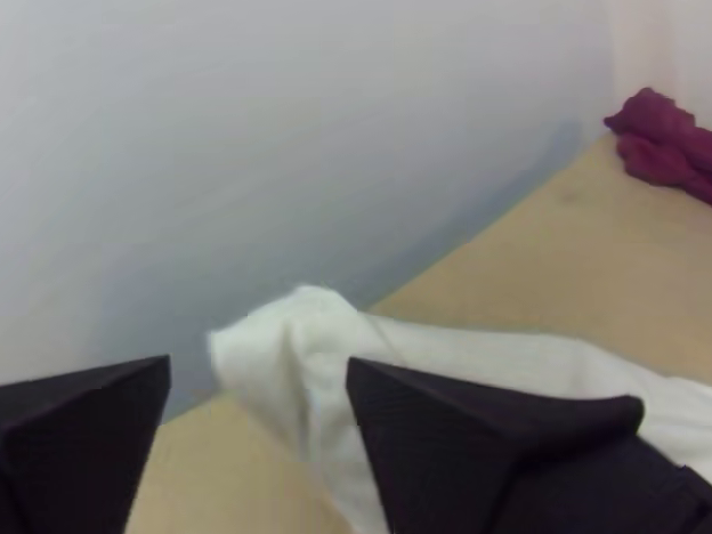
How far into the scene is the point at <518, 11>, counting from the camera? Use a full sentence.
Relative to the camera, the point at <518, 11> sits at a depth of 46.8 cm.
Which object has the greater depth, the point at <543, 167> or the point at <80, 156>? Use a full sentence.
In terms of distance to the camera, between the point at <543, 167> and the point at <80, 156> the larger belongs to the point at <543, 167>.
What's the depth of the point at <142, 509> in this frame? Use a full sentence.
The depth at the point at <142, 509> is 21.0 cm.
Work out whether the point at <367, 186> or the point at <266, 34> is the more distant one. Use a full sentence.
From the camera's viewpoint, the farther of the point at <367, 186> and the point at <266, 34> is the point at <367, 186>.
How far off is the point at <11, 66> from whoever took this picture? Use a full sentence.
The point at <11, 66> is at a depth of 19.0 cm.
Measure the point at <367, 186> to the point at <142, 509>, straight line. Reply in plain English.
Straight-line distance, the point at <367, 186> to the point at <142, 509>: 38.3 cm.
